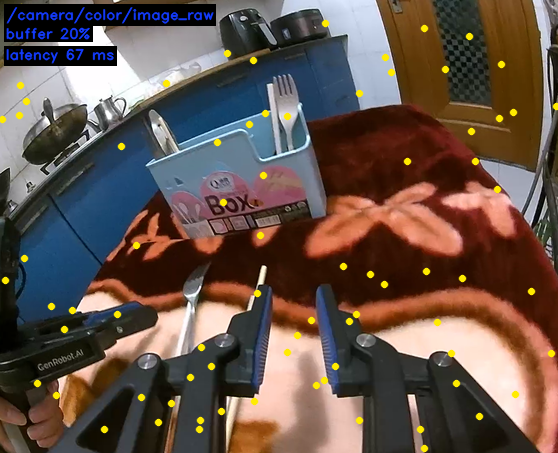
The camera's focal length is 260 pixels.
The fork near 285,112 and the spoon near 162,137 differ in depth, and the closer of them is the fork.
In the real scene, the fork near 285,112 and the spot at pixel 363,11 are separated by 1383 millimeters, point to point.
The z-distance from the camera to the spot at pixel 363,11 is 1001 millimeters.
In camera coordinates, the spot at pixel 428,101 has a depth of 1147 millimeters.
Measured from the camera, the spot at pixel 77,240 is 606 millimeters away.
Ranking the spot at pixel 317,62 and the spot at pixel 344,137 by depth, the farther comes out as the spot at pixel 317,62.
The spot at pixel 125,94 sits 973 millimeters from the camera.
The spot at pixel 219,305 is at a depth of 217 millimeters.
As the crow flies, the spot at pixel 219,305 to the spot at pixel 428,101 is 1505 millimeters.
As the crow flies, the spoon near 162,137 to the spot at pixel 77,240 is 576 millimeters.
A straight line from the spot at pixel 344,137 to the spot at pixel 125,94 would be 1150 millimeters long.
